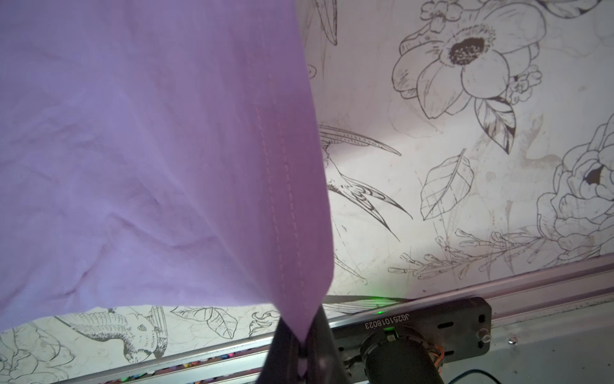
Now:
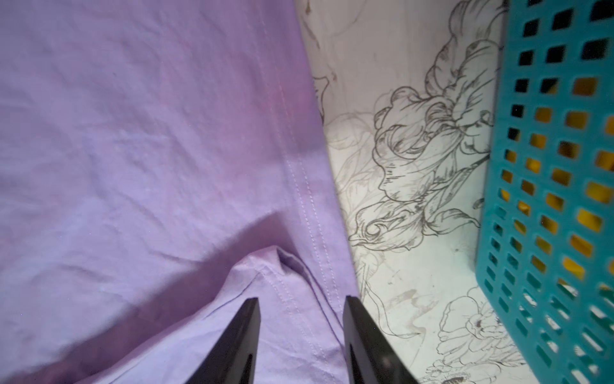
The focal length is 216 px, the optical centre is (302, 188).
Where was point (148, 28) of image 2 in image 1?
out of view
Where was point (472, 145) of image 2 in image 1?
out of view
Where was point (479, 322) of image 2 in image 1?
out of view
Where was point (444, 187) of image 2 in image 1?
out of view
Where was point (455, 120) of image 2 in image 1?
out of view
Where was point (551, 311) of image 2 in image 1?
out of view
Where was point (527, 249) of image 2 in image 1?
out of view
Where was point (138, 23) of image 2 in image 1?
out of view
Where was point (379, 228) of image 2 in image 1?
out of view
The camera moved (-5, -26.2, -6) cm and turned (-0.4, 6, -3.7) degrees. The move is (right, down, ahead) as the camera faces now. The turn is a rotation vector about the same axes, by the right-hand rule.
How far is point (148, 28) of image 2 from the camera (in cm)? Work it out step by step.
Match in image 1: out of view, so can't triangulate
Estimated depth ≈ 9.3 cm
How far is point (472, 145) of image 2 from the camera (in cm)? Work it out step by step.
Match in image 1: out of view, so can't triangulate
Estimated depth ≈ 13.0 cm
